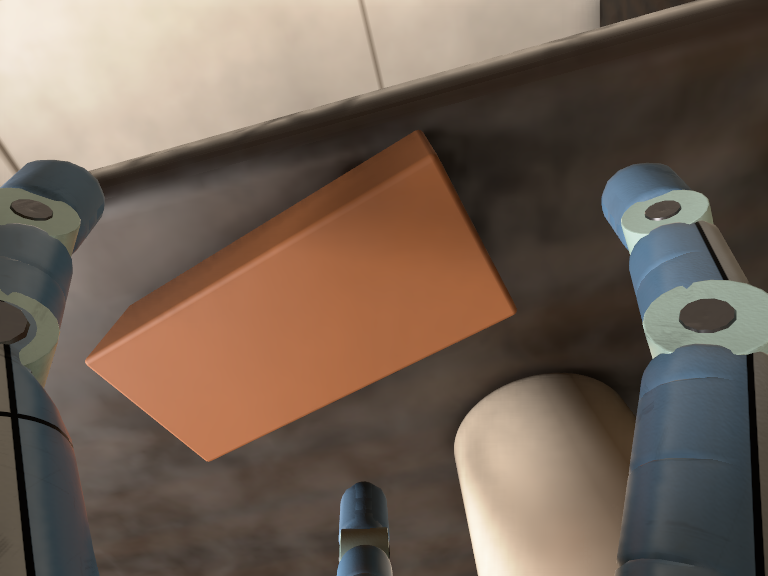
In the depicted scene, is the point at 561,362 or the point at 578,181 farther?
the point at 561,362

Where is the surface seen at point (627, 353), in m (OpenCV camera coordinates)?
(0.109, 0.029, 0.200)

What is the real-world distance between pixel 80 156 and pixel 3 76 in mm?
114

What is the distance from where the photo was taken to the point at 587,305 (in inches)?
7.29

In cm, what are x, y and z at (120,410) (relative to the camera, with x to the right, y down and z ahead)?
(-11.9, 5.5, 20.2)

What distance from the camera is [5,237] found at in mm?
78

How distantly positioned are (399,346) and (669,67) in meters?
0.123

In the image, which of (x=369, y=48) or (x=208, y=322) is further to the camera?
(x=369, y=48)

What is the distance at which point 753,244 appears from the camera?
17.5cm

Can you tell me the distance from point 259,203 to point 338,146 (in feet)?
0.113

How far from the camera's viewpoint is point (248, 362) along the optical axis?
0.483 feet

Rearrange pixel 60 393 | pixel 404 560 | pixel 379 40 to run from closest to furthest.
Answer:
pixel 60 393
pixel 404 560
pixel 379 40

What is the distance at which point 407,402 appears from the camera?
0.683 feet

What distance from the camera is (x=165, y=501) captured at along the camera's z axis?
0.235 meters

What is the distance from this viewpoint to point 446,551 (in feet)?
0.895

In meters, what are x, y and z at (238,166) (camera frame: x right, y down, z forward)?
(-0.049, -0.041, 0.151)

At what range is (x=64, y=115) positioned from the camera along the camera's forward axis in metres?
0.569

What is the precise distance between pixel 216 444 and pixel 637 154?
183mm

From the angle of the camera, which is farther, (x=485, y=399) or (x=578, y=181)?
(x=485, y=399)

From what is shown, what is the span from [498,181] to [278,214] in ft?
0.257

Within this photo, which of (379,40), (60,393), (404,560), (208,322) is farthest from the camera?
(379,40)

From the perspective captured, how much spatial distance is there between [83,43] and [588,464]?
0.670 meters

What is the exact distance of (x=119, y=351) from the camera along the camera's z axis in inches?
5.61
